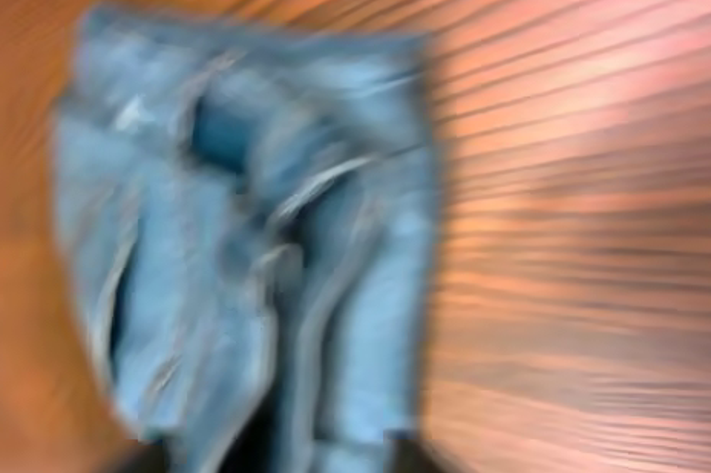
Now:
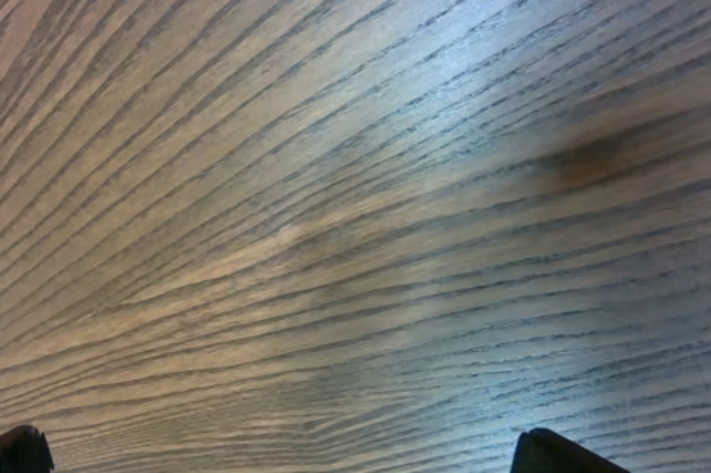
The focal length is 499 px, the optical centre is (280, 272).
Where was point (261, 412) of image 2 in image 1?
[543, 348]
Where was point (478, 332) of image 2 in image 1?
out of view
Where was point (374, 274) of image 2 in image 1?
out of view
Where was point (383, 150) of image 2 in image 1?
out of view
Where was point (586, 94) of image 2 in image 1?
out of view
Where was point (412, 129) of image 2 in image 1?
out of view
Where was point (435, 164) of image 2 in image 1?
out of view
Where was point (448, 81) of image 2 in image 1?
out of view
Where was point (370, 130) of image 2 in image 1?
out of view
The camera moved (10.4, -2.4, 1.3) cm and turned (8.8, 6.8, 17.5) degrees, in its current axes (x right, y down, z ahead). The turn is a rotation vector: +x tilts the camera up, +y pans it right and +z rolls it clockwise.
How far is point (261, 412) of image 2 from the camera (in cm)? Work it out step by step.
In image 1: (543, 348)
Lens distortion: small
With the camera's turn undone = (543, 348) rotated by (-8.8, -6.8, -17.5) degrees = (498, 349)
Shift in x = 498 − 261 = 237 px
Pixels from centre = 498 − 280 = 218 px
Depth = (focal length × move right − pixels from centre × move ahead) / shift = (499 × 10.4 − 218 × 1.3) / 237 = (5189.6 − 283.4) / 237 = 4906.2 / 237 = 20.7 cm
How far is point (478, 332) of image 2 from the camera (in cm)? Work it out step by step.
In image 1: out of view, so can't triangulate
Depth by eye ≈ 15.5 cm
